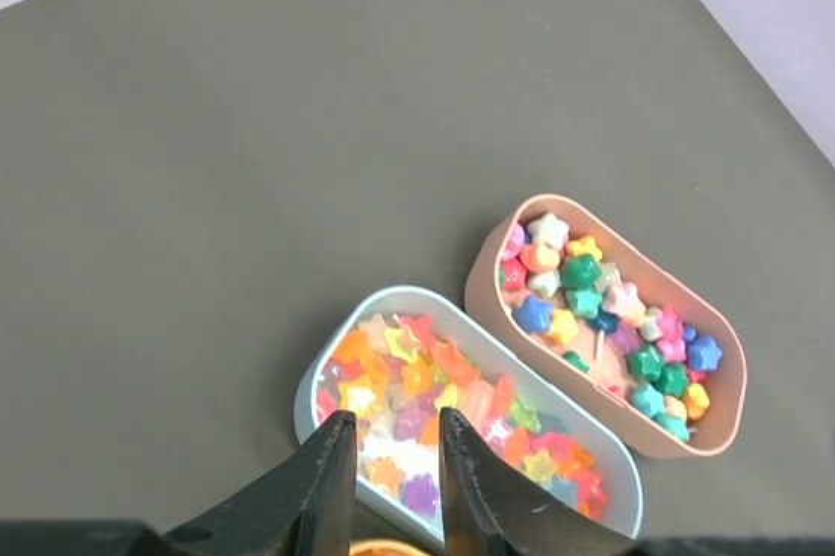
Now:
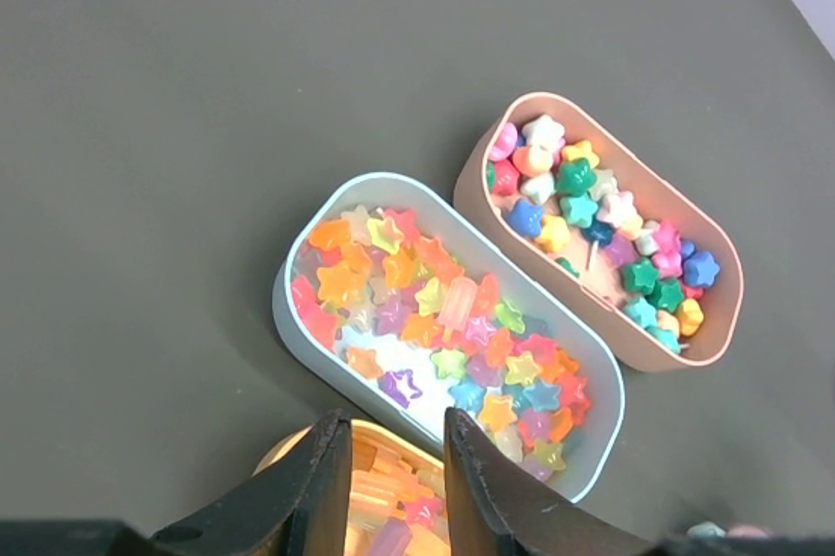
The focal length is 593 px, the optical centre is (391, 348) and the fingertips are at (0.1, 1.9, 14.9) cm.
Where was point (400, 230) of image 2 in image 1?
[416, 337]
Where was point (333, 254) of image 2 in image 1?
[353, 367]
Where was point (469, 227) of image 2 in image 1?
[482, 332]
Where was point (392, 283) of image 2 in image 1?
[411, 390]
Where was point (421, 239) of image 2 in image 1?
[437, 344]
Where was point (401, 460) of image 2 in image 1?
out of view
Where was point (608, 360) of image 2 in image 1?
[622, 453]
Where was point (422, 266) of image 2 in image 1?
[439, 371]
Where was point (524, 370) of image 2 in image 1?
[541, 469]
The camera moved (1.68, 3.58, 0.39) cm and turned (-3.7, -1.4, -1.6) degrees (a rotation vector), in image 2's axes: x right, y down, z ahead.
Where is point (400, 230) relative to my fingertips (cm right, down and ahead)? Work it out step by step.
Same point in image 1: (416, 337)
Lens distortion: small
With the camera's turn undone = (416, 337) rotated by (3.7, 1.4, 1.6) degrees = (431, 299)
Disparity in y = 299 - 230 = 69 px
Pixels from centre = 299 - 348 = -49 px
Depth = (focal length × move down - pixels from centre × move ahead) / disparity = (593 × 3.58 - (-49) × 0.39) / 69 = (2122.94 - (-19.11)) / 69 = 2142.05 / 69 = 31.0 cm
Right of the camera = (x - centre x) × depth / focal length = (400 - 391) × 31.0 / 593 = 0.5 cm
Down from the camera = (y - centre y) × depth / focal length = (230 - 348) × 31.0 / 593 = -6.2 cm
Offset = (right, down, depth) - fingertips = (0.5, -6.2, 31.0) - (0.1, 1.9, 14.9) = (0.4, -8.1, 16.1) cm
Between the fingers? no
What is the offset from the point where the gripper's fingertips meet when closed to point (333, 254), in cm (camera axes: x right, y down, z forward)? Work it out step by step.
Same point in image 1: (353, 367)
Lens distortion: small
With the camera's turn undone = (353, 367) rotated by (3.7, 1.4, 1.6) degrees = (368, 328)
Disparity in y = 328 - 254 = 74 px
Pixels from centre = 328 - 348 = -20 px
Depth = (focal length × move down - pixels from centre × move ahead) / disparity = (593 × 3.58 - (-20) × 0.39) / 74 = (2122.94 - (-7.8)) / 74 = 2130.74 / 74 = 28.8 cm
Right of the camera = (x - centre x) × depth / focal length = (333 - 391) × 28.8 / 593 = -2.8 cm
Down from the camera = (y - centre y) × depth / focal length = (254 - 348) × 28.8 / 593 = -4.6 cm
Offset = (right, down, depth) - fingertips = (-2.8, -4.6, 28.8) - (0.1, 1.9, 14.9) = (-2.9, -6.5, 13.9) cm
Between the fingers? no
